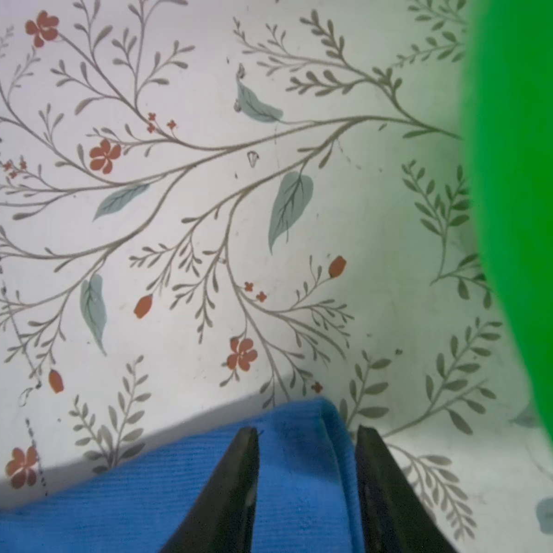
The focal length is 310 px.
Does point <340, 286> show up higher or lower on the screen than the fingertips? Higher.
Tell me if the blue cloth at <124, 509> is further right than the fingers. No.
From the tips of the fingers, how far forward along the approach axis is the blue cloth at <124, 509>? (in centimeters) 0.5
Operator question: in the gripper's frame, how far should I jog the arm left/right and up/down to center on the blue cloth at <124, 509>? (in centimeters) 6.8 to the left, 4.1 down
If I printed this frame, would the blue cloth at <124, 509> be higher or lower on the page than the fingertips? Lower.
